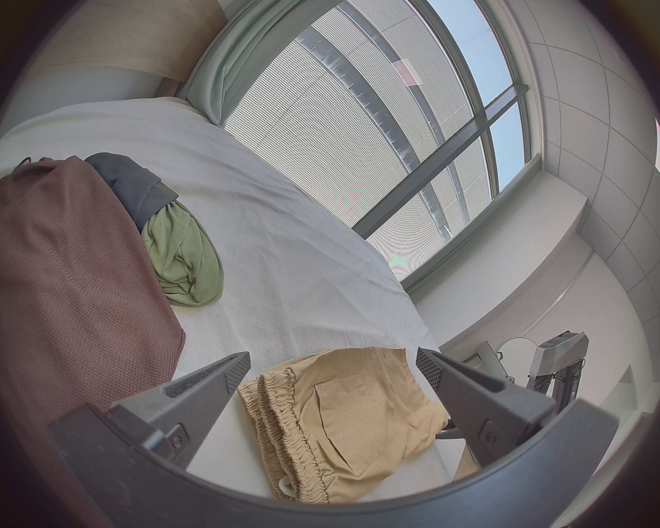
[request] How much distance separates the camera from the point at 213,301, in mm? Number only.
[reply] 201
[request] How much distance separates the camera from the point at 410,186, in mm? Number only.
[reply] 1324
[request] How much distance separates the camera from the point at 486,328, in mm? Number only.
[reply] 1754
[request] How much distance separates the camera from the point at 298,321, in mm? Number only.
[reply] 290
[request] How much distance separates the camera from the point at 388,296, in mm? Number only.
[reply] 840
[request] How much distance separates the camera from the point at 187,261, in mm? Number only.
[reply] 170
